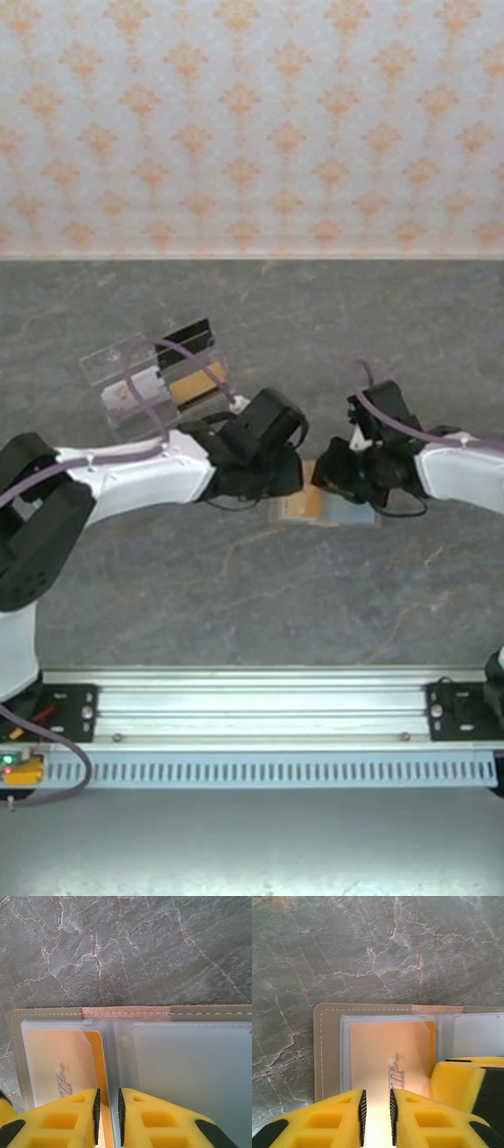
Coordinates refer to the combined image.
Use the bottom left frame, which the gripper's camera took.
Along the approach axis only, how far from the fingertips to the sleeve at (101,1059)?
0.7 cm

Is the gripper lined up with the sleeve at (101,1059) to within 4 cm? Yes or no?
yes

